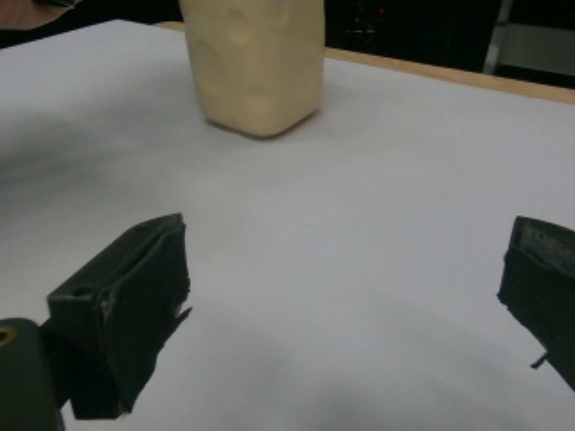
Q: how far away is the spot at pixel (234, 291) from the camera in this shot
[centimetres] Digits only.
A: 18.7
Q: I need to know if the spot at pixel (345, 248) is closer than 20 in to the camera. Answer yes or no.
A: yes
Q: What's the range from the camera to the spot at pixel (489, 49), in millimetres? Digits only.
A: 1459
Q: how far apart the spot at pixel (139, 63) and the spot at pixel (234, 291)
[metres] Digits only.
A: 0.370
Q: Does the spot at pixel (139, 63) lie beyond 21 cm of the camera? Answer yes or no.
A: yes
